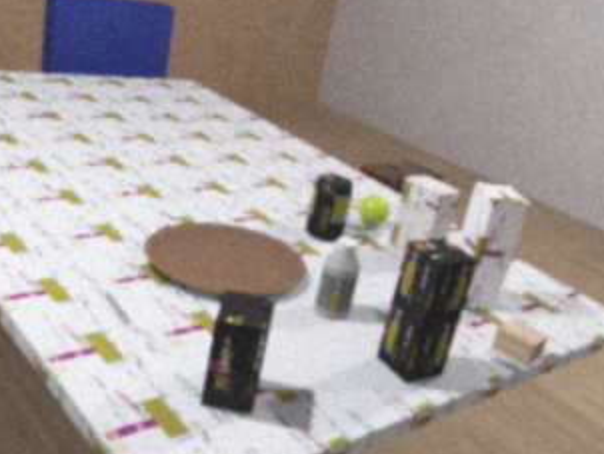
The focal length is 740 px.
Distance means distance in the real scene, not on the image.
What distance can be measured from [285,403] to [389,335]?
0.632 feet

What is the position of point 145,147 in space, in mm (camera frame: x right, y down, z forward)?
(-351, -180, 1703)

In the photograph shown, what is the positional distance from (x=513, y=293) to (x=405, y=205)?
10.27 inches

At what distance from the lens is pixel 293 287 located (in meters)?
1.160

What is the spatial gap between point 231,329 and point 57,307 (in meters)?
0.306

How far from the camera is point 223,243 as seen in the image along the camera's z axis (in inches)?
50.95

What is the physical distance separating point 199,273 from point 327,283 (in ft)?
0.689

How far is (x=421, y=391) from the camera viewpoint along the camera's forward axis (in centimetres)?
98.8

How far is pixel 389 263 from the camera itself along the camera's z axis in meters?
1.367

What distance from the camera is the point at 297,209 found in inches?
60.35

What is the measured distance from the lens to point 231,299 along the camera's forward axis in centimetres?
88.1

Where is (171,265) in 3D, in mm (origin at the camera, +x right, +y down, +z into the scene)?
(-201, 60, 1166)

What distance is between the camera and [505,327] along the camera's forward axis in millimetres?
1130

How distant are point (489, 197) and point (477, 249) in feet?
0.294

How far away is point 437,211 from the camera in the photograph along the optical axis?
52.15 inches

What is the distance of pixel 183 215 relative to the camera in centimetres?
138.6

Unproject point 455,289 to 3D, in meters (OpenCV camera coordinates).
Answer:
(0.204, 0.083, 0.964)
